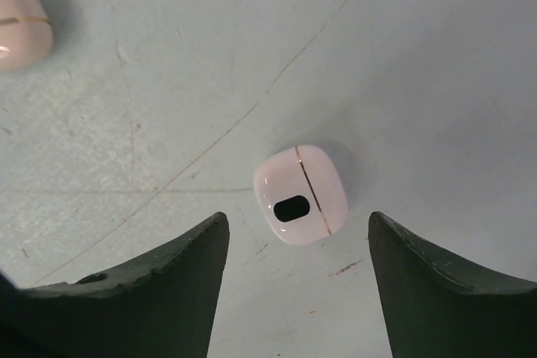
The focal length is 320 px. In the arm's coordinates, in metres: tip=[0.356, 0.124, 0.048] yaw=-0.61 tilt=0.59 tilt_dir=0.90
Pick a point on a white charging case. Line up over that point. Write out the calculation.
White charging case: pixel (300, 195)
Spot straight below the gripper: (295, 204)
Gap right in the image ≈ 0.003 m
Gap up in the image ≈ 0.005 m
Image right, in the arm's axes = (cos(yaw), sin(yaw)) = (cos(-0.61), sin(-0.61)) = (0.820, -0.573)
Image up, in the arm's axes = (-sin(yaw), cos(yaw)) = (0.573, 0.820)
Move = gap right × image right + gap up × image up = 0.003 × (0.820, -0.573) + 0.005 × (0.573, 0.820) = (0.005, 0.002) m
Goal = tip + move = (0.356, 0.124) + (0.005, 0.002) = (0.361, 0.126) m
Distance to move = √(0.005² + 0.002²) = 0.005 m
Lined up to begin with (within 0.02 m)? 0.005 < 0.02, so yes
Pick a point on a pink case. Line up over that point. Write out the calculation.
Pink case: pixel (15, 27)
Spot straight below the gripper: (295, 204)
Gap right in the image ≈ -0.120 m
Gap up in the image ≈ 0.084 m
Image right, in the arm's axes = (cos(yaw), sin(yaw)) = (cos(-0.61), sin(-0.61)) = (0.820, -0.573)
Image up, in the arm's axes = (-sin(yaw), cos(yaw)) = (0.573, 0.820)
Move = gap right × image right + gap up × image up = -0.120 × (0.820, -0.573) + 0.084 × (0.573, 0.820) = (-0.050, 0.138) m
Goal = tip + move = (0.356, 0.124) + (-0.050, 0.138) = (0.306, 0.262) m
Distance to move = √((-0.050)² + 0.138²) = 0.147 m
Lined up to begin with (within 0.02 m)? 0.147 ≥ 0.02, so no
